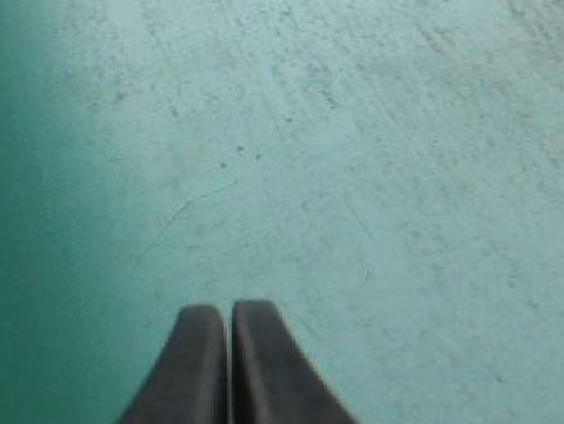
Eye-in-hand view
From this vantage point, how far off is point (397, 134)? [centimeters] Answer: 39.3 cm.
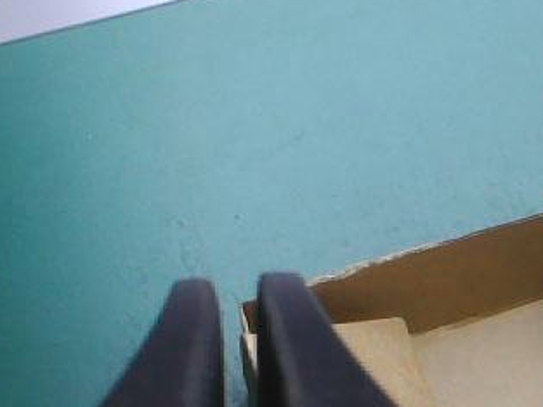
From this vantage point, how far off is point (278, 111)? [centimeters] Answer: 59.1 cm.
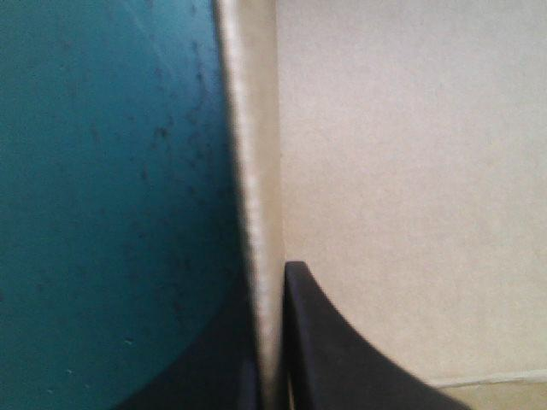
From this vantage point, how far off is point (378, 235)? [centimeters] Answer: 18.9 cm.
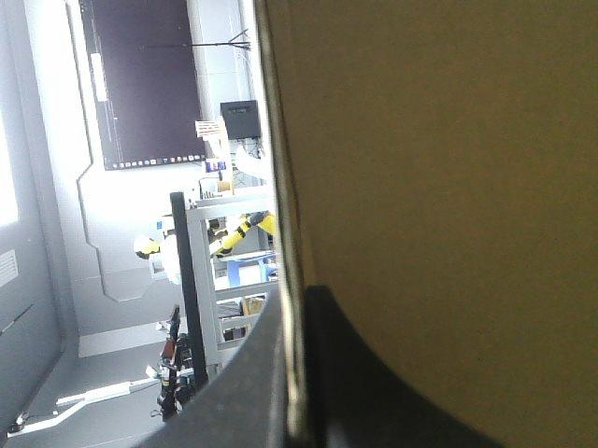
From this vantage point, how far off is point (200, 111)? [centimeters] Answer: 441.3 cm.
